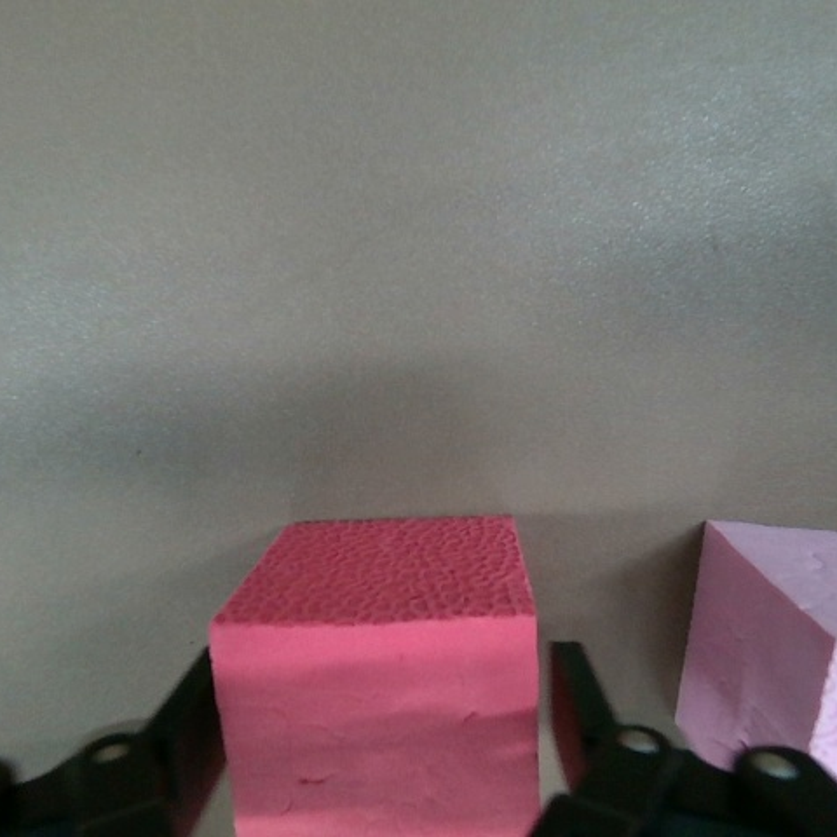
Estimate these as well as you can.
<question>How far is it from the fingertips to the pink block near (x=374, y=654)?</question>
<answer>1.9 in.</answer>
